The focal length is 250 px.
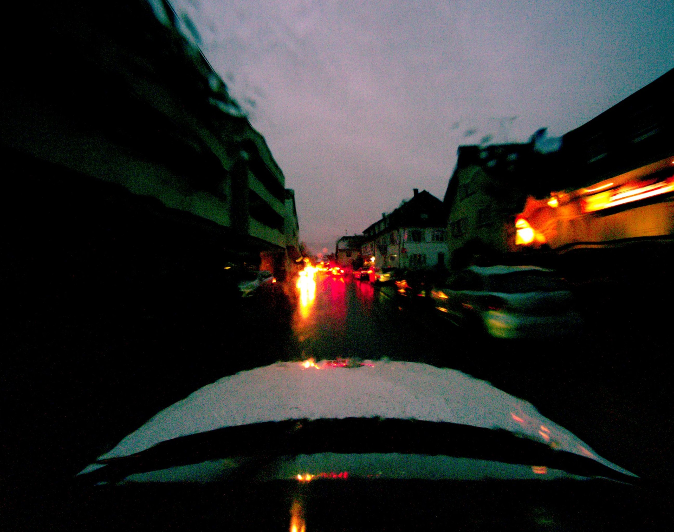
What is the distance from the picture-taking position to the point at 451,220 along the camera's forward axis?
2254cm

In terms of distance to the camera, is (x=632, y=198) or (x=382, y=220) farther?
(x=382, y=220)

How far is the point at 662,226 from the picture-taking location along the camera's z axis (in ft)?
23.6

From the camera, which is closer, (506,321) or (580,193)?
(506,321)

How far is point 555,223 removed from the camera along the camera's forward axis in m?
11.1

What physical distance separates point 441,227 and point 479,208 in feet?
70.0

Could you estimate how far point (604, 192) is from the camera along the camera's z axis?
8.65 metres

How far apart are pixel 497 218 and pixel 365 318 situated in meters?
12.8

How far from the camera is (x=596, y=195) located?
8932 millimetres

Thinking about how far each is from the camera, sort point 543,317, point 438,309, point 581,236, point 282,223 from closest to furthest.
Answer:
point 543,317 → point 438,309 → point 581,236 → point 282,223

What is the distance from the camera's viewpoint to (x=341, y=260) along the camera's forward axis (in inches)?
2753

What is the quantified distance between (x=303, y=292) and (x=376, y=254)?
24.7 meters

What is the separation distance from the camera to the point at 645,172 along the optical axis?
7.31 m

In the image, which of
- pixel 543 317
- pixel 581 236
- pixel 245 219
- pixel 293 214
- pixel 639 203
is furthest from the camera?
pixel 293 214

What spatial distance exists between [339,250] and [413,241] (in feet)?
113

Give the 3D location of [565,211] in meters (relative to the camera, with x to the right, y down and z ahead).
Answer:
(9.25, -2.18, 10.42)

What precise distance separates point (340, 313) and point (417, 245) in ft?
104

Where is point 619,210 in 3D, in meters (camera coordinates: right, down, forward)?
(9.17, -1.77, 8.32)

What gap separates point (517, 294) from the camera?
396 cm

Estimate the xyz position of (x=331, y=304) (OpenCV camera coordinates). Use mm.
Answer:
(-406, 1586, 10257)

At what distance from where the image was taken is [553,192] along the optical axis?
31.9ft

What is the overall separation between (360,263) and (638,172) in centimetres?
6328

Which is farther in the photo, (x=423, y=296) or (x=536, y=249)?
(x=536, y=249)
